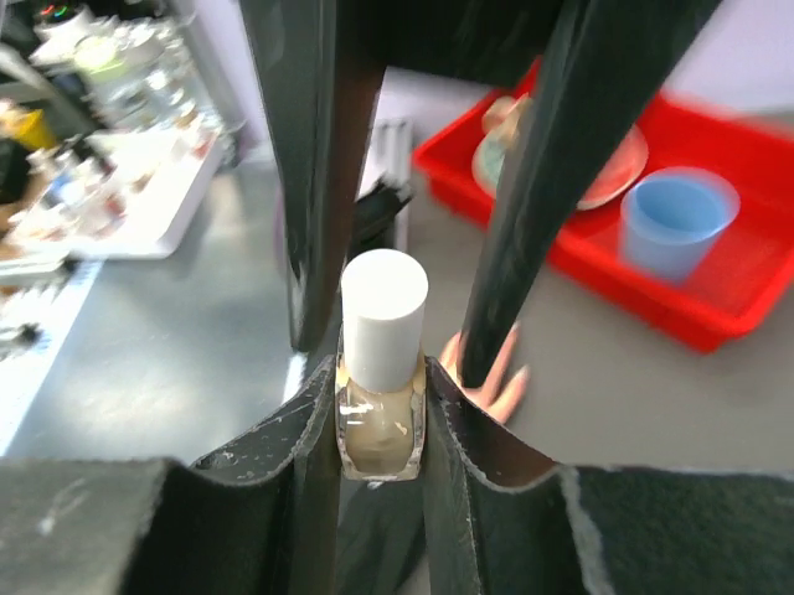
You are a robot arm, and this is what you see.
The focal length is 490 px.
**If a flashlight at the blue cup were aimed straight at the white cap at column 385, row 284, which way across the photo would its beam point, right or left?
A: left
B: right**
A

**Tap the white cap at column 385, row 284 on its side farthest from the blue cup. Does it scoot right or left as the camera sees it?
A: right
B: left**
A

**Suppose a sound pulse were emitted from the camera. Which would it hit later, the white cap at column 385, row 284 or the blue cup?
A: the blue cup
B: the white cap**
A

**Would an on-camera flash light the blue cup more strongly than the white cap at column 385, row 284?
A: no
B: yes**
A

